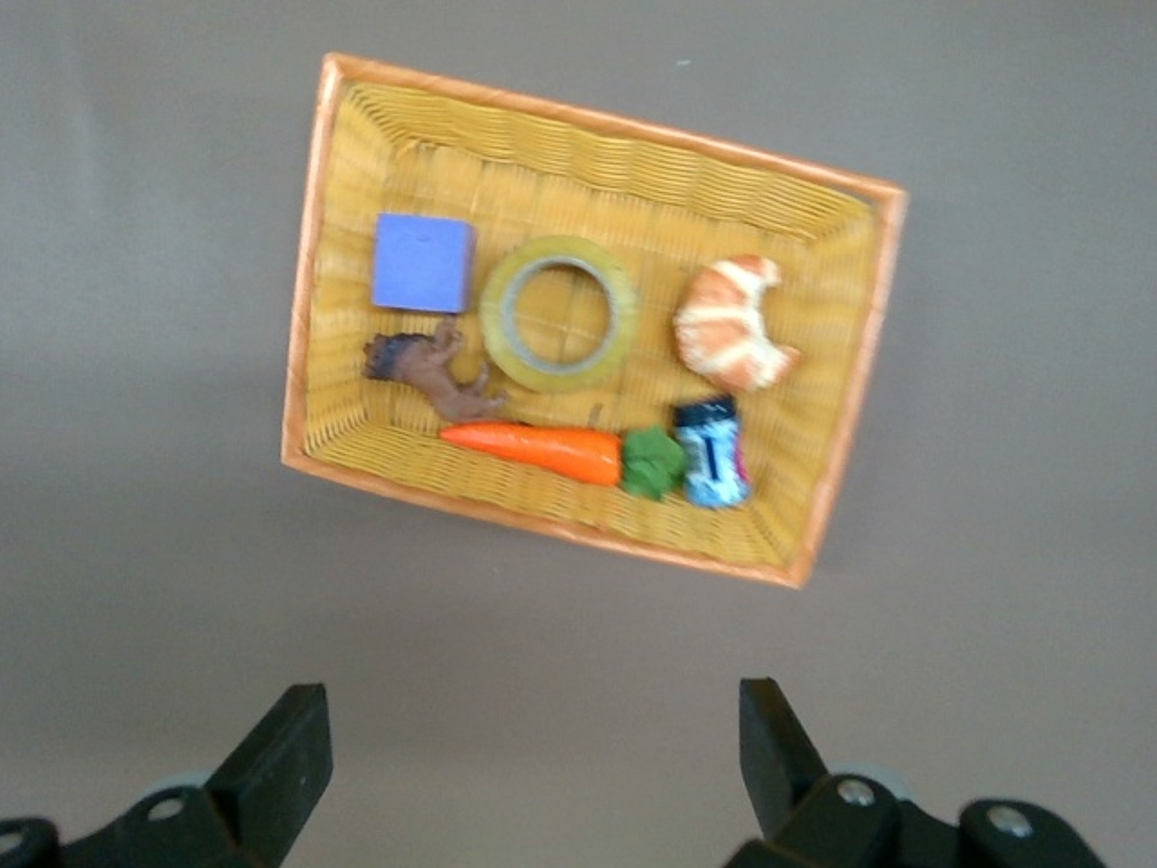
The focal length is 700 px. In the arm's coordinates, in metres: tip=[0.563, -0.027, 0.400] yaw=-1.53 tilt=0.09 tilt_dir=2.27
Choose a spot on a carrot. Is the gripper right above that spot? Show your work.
Carrot: at (581, 452)
Spot straight below the gripper: (598, 431)
Error right in the image: about -0.013 m
Error up in the image: about -0.014 m
Image right, in the arm's axes = (cos(yaw), sin(yaw)) = (cos(-1.53), sin(-1.53)) = (0.041, -0.999)
Image up, in the arm's axes = (-sin(yaw), cos(yaw)) = (0.999, 0.041)
Move = error right * image right + error up * image up = -0.013 * (0.041, -0.999) + (-0.014) * (0.999, 0.041) = (-0.015, 0.012) m
Target = tip + move = (0.563, -0.027) + (-0.015, 0.012) = (0.548, -0.015) m
Length of the move = sqrt((-0.015)^2 + 0.012^2) = 0.019 m
Lined up (within 0.02 m)? 0.019 < 0.02, so yes
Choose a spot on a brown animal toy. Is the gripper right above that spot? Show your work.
Brown animal toy: at (416, 360)
Spot straight below the gripper: (598, 431)
Error right in the image: about -0.136 m
Error up in the image: about 0.056 m
Image right, in the arm's axes = (cos(yaw), sin(yaw)) = (cos(-1.53), sin(-1.53)) = (0.041, -0.999)
Image up, in the arm's axes = (-sin(yaw), cos(yaw)) = (0.999, 0.041)
Move = error right * image right + error up * image up = -0.136 * (0.041, -0.999) + 0.056 * (0.999, 0.041) = (0.050, 0.138) m
Target = tip + move = (0.563, -0.027) + (0.050, 0.138) = (0.613, 0.111) m
Length of the move = sqrt(0.050^2 + 0.138^2) = 0.147 m
Lined up (within 0.02 m)? 0.147 >= 0.02, so no
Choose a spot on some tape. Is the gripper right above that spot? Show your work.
Tape: at (552, 252)
Spot straight below the gripper: (598, 431)
Error right in the image: about -0.032 m
Error up in the image: about 0.132 m
Image right, in the arm's axes = (cos(yaw), sin(yaw)) = (cos(-1.53), sin(-1.53)) = (0.041, -0.999)
Image up, in the arm's axes = (-sin(yaw), cos(yaw)) = (0.999, 0.041)
Move = error right * image right + error up * image up = -0.032 * (0.041, -0.999) + 0.132 * (0.999, 0.041) = (0.131, 0.037) m
Target = tip + move = (0.563, -0.027) + (0.131, 0.037) = (0.694, 0.010) m
Length of the move = sqrt(0.131^2 + 0.037^2) = 0.136 m
Lined up (within 0.02 m)? 0.136 >= 0.02, so no
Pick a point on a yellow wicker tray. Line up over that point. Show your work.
Yellow wicker tray: at (525, 167)
Spot straight below the gripper: (598, 431)
Error right in the image: about -0.052 m
Error up in the image: about 0.196 m
Image right, in the arm's axes = (cos(yaw), sin(yaw)) = (cos(-1.53), sin(-1.53)) = (0.041, -0.999)
Image up, in the arm's axes = (-sin(yaw), cos(yaw)) = (0.999, 0.041)
Move = error right * image right + error up * image up = -0.052 * (0.041, -0.999) + 0.196 * (0.999, 0.041) = (0.194, 0.060) m
Target = tip + move = (0.563, -0.027) + (0.194, 0.060) = (0.757, 0.033) m
Length of the move = sqrt(0.194^2 + 0.060^2) = 0.203 m
Lined up to begin with (within 0.02 m)? 0.203 >= 0.02, so no
